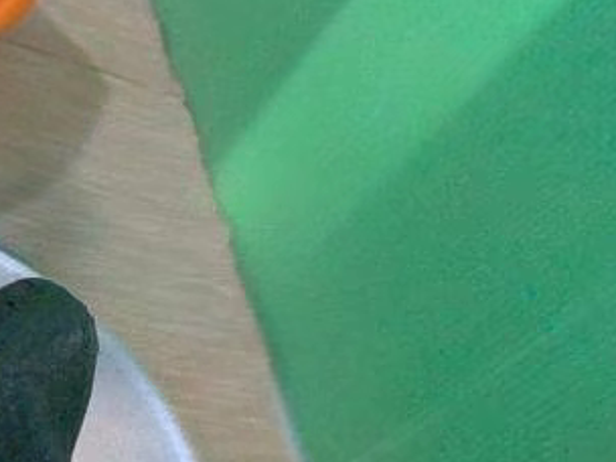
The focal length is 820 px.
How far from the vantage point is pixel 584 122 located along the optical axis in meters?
0.230

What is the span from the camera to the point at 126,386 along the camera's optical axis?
194 mm

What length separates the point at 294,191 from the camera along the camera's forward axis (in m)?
0.326

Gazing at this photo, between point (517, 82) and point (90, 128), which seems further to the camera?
point (90, 128)

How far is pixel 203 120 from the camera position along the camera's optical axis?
38.7 cm

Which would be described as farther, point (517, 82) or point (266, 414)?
point (266, 414)

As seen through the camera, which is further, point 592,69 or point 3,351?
point 592,69

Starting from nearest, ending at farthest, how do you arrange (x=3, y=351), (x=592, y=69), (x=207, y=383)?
(x=3, y=351) → (x=592, y=69) → (x=207, y=383)

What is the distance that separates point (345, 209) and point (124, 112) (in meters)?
0.128

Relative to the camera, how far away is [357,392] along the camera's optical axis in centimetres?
28.0

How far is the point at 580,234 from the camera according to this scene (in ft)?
0.738

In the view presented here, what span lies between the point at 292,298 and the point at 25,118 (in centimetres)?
13.0

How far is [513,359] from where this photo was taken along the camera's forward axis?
0.766 feet

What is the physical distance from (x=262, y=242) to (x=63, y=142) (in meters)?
0.091

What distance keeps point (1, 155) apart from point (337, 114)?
0.128 metres

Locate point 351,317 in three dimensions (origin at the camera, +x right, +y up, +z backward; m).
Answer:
(0.015, -0.031, -0.289)

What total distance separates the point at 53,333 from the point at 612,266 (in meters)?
0.168

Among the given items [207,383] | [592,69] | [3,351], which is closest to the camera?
[3,351]

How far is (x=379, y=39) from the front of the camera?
303mm

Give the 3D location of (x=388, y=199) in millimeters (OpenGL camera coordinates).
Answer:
(28, 11, -285)

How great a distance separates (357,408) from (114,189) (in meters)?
0.136

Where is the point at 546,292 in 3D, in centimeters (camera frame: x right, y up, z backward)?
(6.7, -1.8, -22.9)

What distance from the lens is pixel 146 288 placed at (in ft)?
1.014
